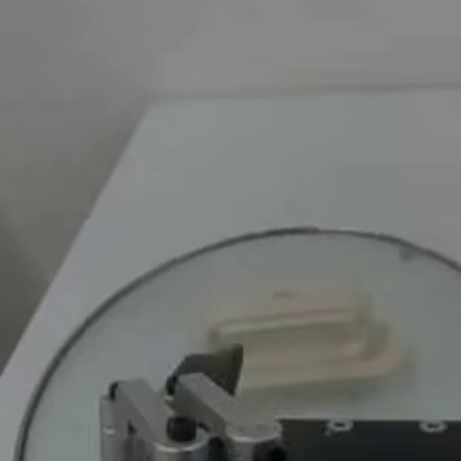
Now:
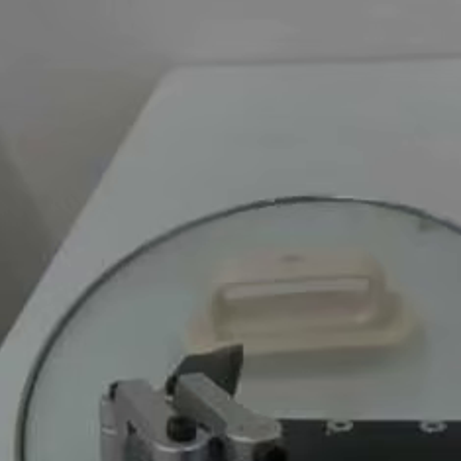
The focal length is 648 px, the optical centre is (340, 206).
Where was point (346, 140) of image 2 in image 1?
[329, 172]
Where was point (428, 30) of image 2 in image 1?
[406, 63]
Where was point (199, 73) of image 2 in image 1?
[183, 108]
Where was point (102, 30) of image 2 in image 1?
[87, 67]
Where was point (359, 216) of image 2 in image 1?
[345, 248]
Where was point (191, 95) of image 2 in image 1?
[176, 129]
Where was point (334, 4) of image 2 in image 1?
[314, 40]
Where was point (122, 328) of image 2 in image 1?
[116, 364]
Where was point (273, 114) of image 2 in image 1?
[258, 148]
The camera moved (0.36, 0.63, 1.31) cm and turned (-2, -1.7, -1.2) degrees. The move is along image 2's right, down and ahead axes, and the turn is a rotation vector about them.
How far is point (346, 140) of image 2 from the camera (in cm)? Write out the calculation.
Same point in image 1: (329, 172)
Lens distortion: small
With the camera's turn undone = (329, 172) rotated by (2, 1.7, 1.2) degrees = (349, 149)
Disparity in y = 149 - 140 = 9 px, too small to triangulate
Depth ≈ 52.4 cm
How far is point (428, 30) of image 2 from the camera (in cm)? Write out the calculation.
Same point in image 1: (406, 63)
Lens distortion: small
With the camera's turn undone = (406, 63) rotated by (2, 1.7, 1.2) degrees = (429, 40)
Disparity in y = 40 - 30 = 10 px
Pixels from centre = 40 - 206 = -166 px
Depth = (focal length · move down - pixels from centre · move ahead) / disparity = (648 · 0.63 - (-166) · 1.31) / 10 = (408.24 - (-217.46)) / 10 = 625.7 / 10 = 62.6 cm
